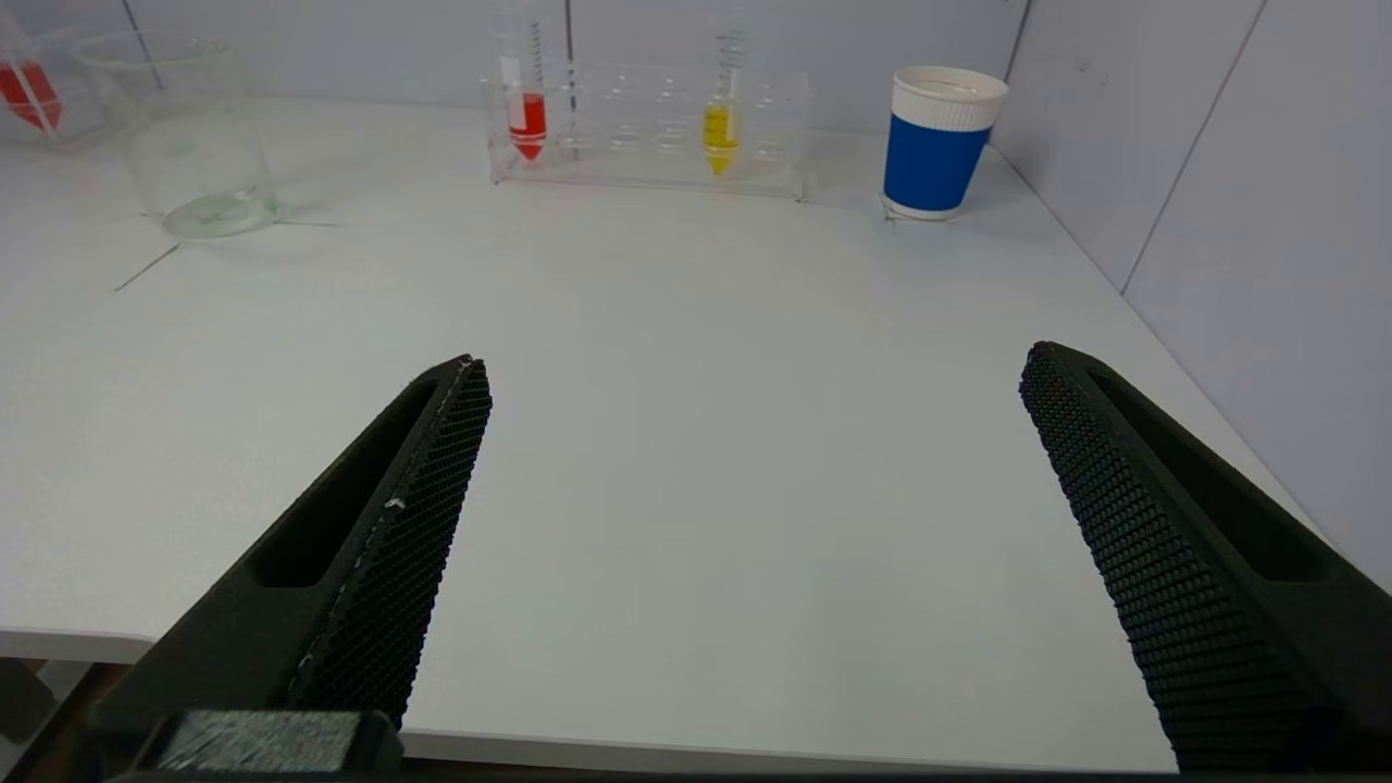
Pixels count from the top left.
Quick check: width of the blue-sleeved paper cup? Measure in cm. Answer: 6.2
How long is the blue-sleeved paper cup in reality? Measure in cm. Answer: 10.8
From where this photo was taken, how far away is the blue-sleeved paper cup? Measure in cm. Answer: 45.6
